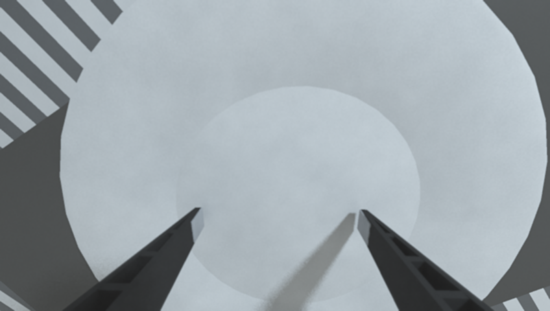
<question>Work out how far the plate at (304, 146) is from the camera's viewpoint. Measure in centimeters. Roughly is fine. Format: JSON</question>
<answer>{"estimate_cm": 11}</answer>
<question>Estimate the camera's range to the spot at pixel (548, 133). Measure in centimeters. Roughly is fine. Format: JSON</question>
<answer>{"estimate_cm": 11}</answer>
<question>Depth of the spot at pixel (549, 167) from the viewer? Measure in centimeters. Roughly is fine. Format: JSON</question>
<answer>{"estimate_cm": 12}</answer>
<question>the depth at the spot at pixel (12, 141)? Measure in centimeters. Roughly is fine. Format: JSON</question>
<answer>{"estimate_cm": 11}</answer>
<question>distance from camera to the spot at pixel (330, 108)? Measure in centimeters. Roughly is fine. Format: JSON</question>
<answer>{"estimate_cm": 10}</answer>
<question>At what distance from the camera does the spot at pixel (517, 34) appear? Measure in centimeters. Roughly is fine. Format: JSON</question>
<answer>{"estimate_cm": 10}</answer>
